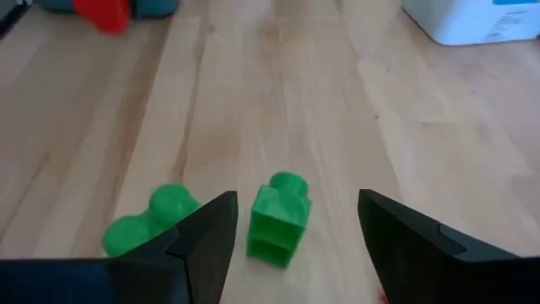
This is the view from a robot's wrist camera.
| distance camera to pixel (41, 256) | 18.7 centimeters |
| pixel (358, 259) → pixel (461, 53) length | 33.1 centimeters |
| pixel (374, 24) camera distance | 39.3 centimeters |
| pixel (358, 259) to pixel (228, 261) depth separation | 10.7 centimeters |
| closer one (pixel (148, 73), pixel (57, 158)) | pixel (57, 158) |
| distance camera to pixel (461, 53) | 36.7 centimeters |
| estimated 3D distance, pixel (148, 73) to pixel (57, 158) | 12.3 centimeters |
